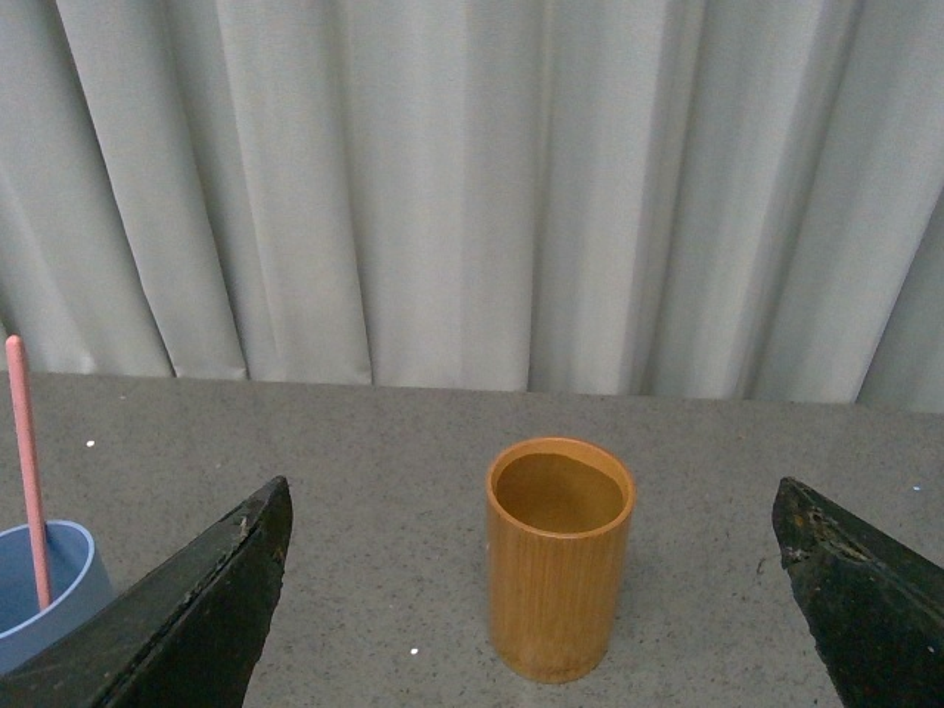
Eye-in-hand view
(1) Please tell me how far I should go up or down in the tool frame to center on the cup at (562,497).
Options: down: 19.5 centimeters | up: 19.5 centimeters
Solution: down: 19.5 centimeters
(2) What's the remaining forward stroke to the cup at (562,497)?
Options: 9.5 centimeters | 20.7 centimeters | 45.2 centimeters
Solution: 20.7 centimeters
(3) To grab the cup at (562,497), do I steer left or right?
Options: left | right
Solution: right
